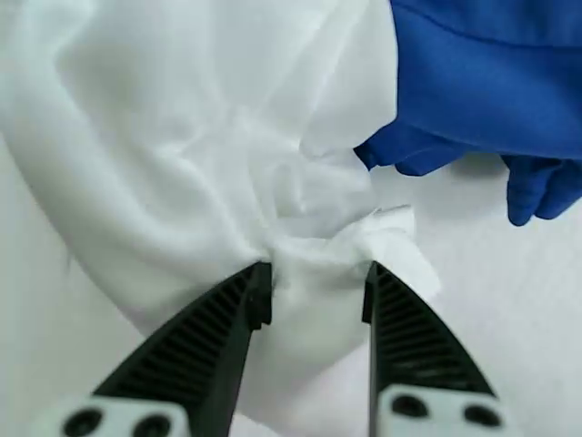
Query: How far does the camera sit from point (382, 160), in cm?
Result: 14.1
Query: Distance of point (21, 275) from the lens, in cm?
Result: 21.7
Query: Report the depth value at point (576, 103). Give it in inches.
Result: 4.0
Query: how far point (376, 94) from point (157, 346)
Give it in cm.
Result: 8.7
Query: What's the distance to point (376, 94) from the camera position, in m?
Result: 0.108
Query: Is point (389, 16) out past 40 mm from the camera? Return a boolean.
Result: True
